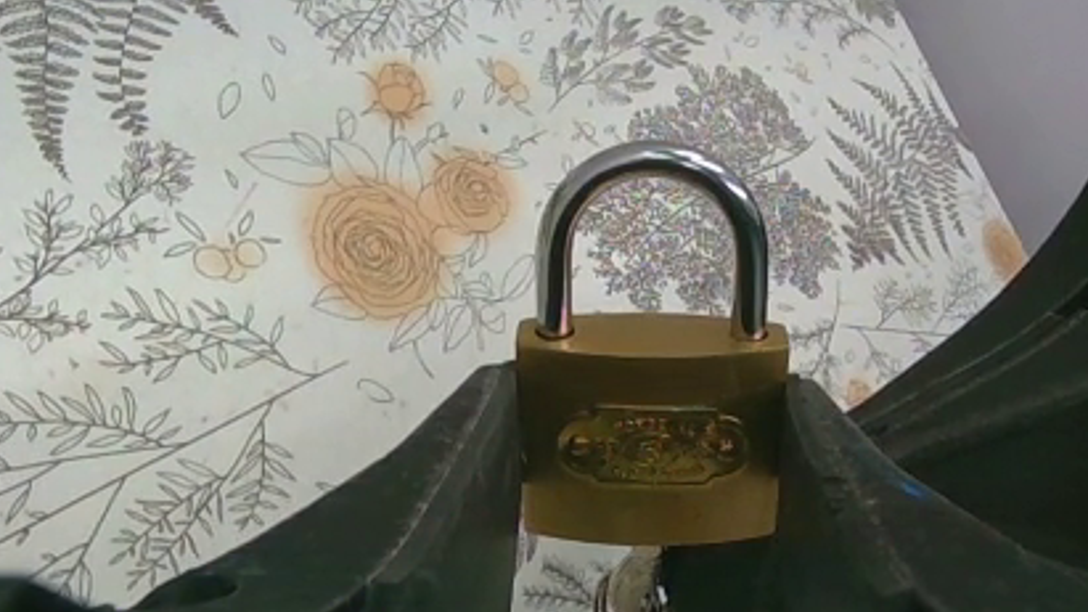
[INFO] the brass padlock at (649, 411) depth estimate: 13 centimetres.
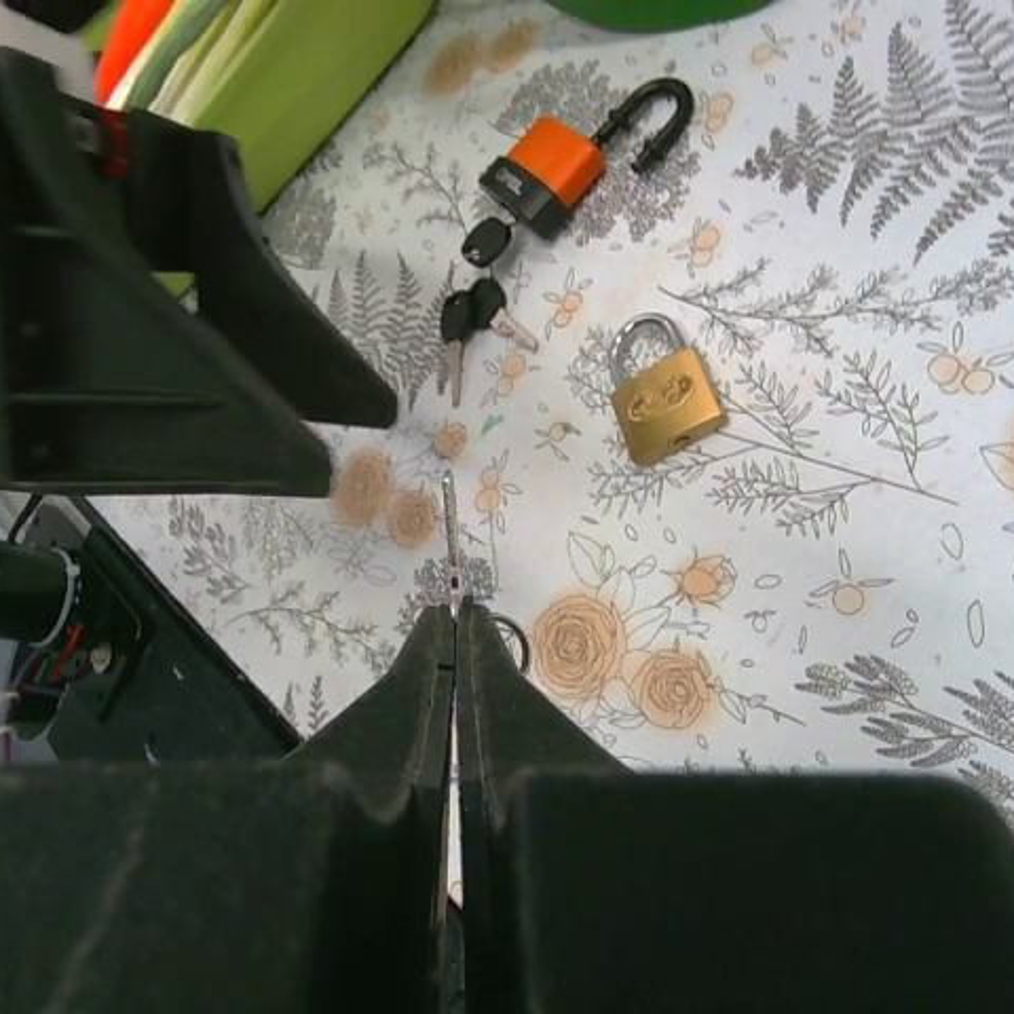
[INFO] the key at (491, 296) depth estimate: 38 centimetres.
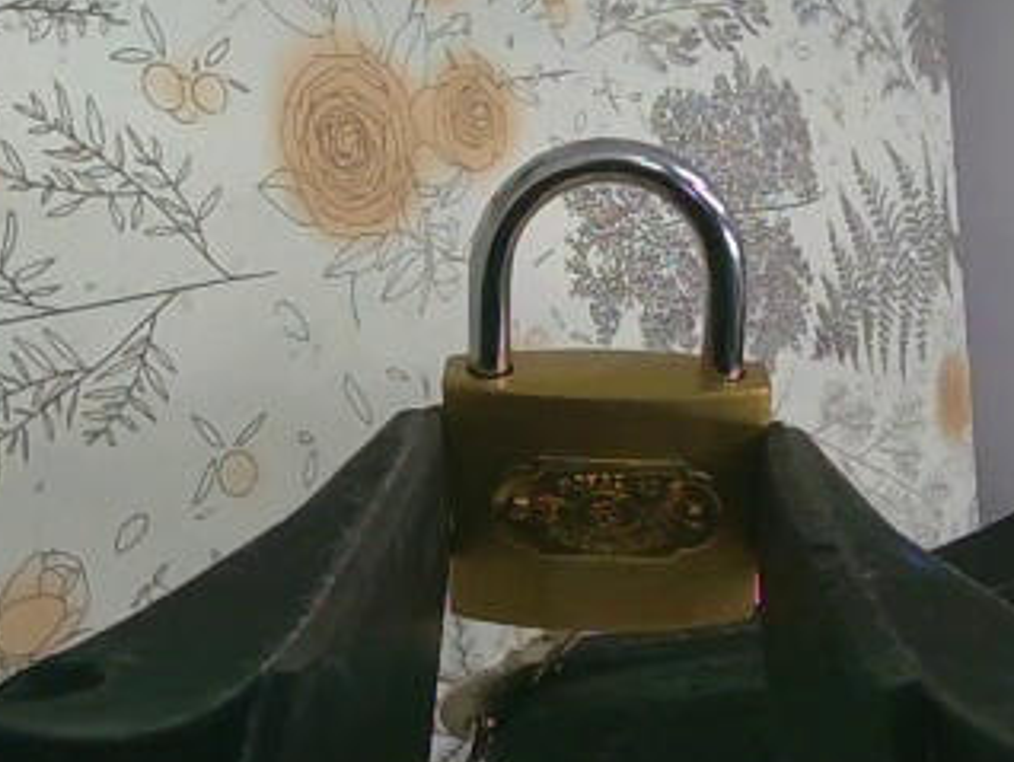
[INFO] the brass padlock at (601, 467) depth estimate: 14 centimetres.
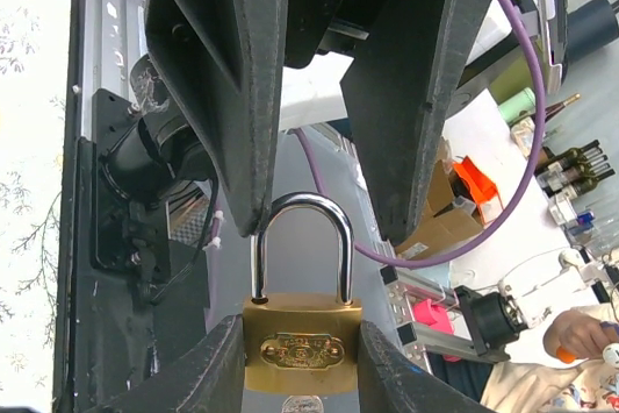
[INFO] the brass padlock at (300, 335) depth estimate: 14 centimetres.
